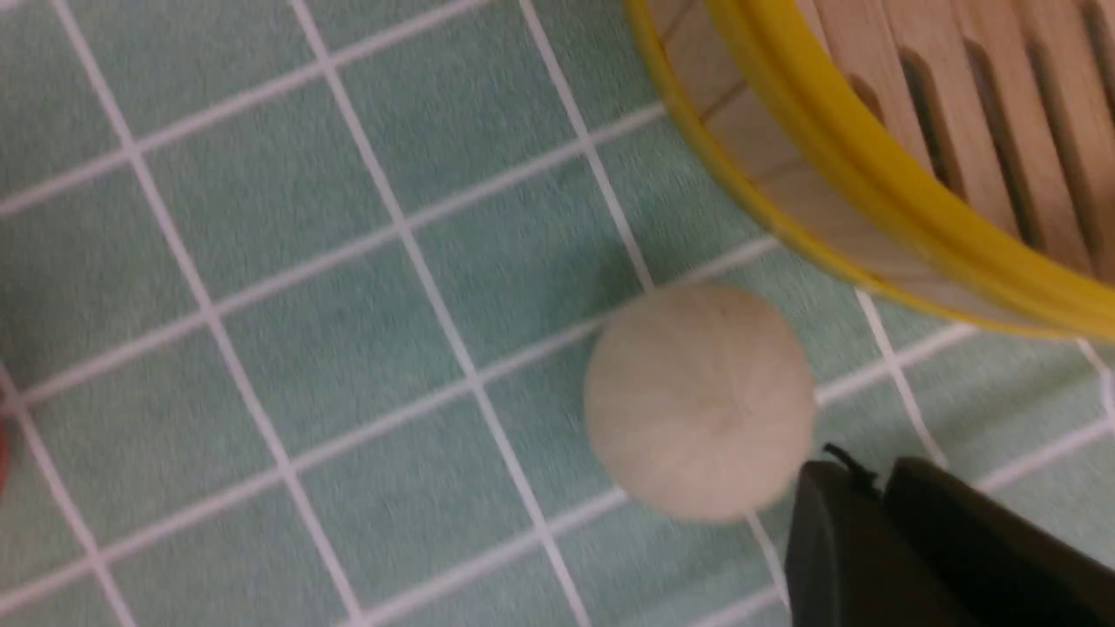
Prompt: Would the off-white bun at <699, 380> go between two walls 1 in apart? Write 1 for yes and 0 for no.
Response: 0

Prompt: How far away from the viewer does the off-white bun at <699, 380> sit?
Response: approximately 16.0 cm

